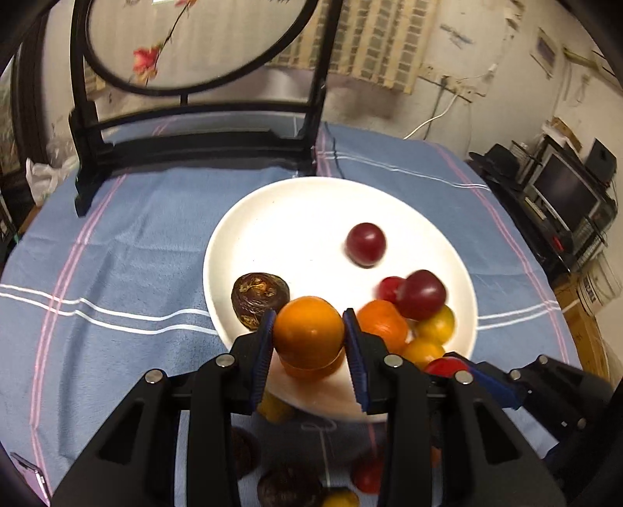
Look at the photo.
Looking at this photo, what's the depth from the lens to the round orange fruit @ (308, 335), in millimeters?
104 mm

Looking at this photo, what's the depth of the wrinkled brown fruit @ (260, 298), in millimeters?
163 mm

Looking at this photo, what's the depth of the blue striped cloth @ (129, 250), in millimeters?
202 mm

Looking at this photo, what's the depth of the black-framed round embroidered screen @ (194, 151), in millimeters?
278 mm

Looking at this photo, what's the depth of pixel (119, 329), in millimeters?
151 mm

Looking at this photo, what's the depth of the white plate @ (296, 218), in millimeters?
255 mm

